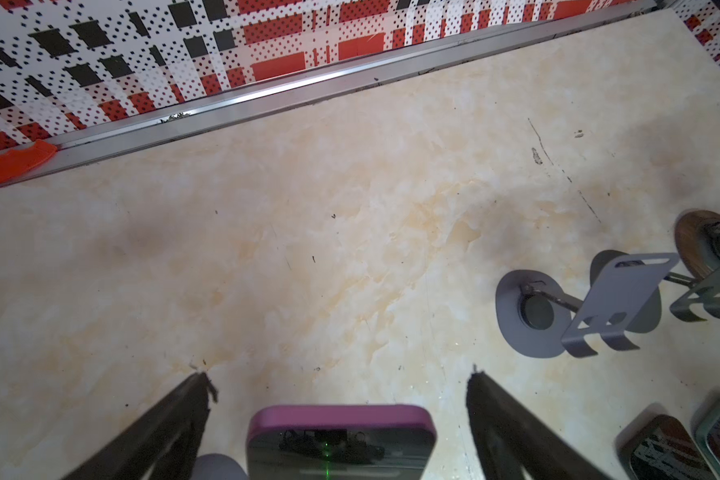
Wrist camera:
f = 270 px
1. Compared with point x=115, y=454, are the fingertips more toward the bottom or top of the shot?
top
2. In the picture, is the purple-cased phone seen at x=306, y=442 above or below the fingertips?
below
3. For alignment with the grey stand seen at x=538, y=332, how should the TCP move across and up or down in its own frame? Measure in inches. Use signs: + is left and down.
(-8.2, 4.8)
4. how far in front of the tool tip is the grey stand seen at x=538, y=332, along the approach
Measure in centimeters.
14.4
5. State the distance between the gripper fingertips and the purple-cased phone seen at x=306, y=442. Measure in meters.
0.020
